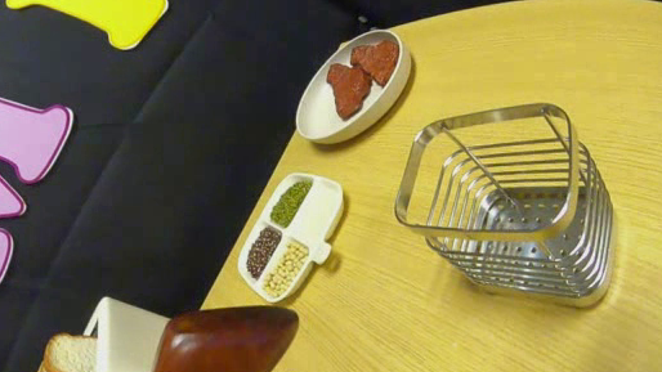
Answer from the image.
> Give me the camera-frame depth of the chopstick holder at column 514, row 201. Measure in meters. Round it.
roughly 0.27 m
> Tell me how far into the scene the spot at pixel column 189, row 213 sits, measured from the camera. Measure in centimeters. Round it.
roughly 67 cm
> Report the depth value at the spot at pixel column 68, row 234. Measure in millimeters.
roughly 561 mm
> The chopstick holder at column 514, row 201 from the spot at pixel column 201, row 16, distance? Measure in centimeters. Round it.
roughly 66 cm
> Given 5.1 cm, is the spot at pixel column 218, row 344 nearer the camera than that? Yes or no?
no
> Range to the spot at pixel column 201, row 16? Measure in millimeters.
roughly 694 mm
